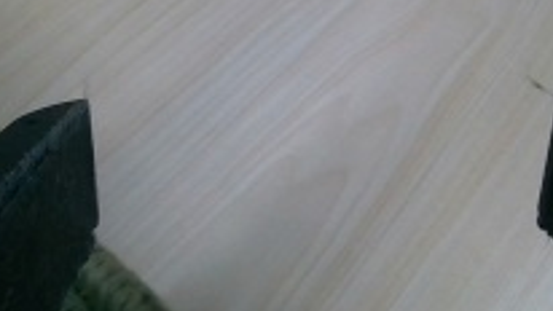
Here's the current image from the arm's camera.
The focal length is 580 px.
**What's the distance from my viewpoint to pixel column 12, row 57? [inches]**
10.8 inches.

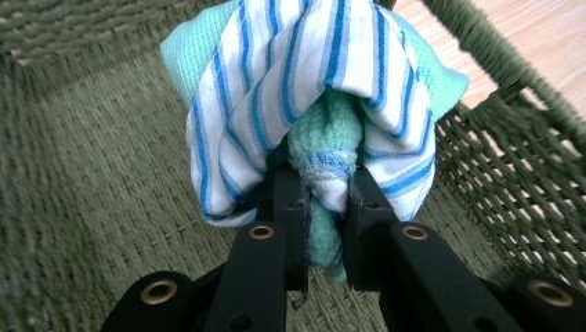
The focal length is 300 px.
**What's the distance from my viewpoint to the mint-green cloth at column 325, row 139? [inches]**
3.5 inches.

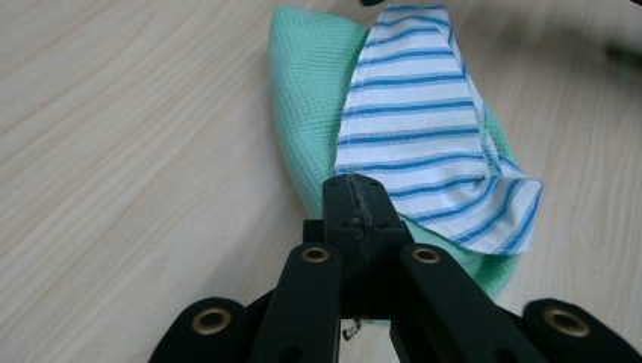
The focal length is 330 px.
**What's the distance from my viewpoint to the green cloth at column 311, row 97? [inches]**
6.2 inches.

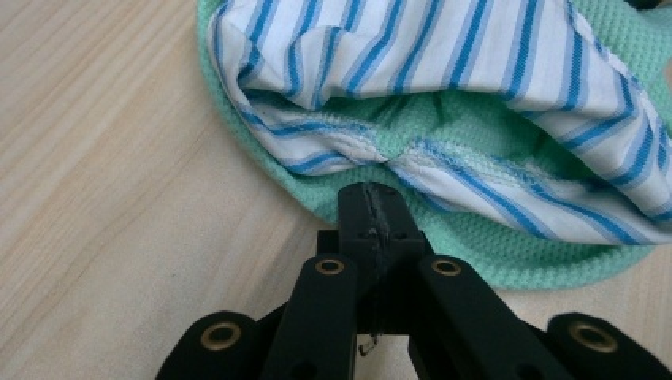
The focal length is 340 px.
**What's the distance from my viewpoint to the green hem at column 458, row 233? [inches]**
3.8 inches.

